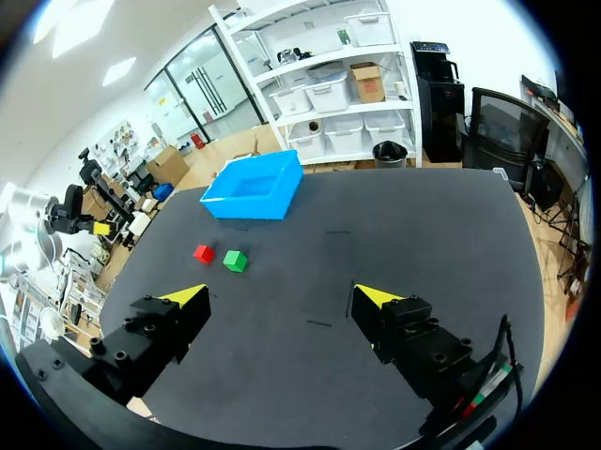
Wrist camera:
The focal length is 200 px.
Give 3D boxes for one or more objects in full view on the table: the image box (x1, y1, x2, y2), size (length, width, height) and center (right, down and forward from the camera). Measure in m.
1. green cube: [223, 250, 247, 273]; [0.033, 0.032, 0.027]; [-0.122, 0.072, 0.359] m

